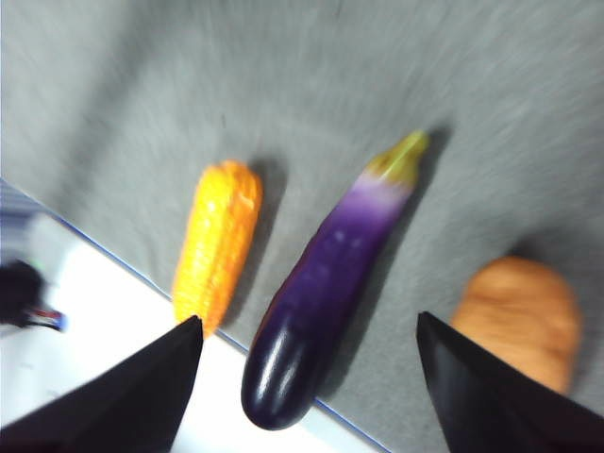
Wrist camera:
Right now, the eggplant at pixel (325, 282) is 12.6 cm from the gripper tips.
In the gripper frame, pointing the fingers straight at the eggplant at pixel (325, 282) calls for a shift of 0.8 cm to the right and 5.0 cm down.
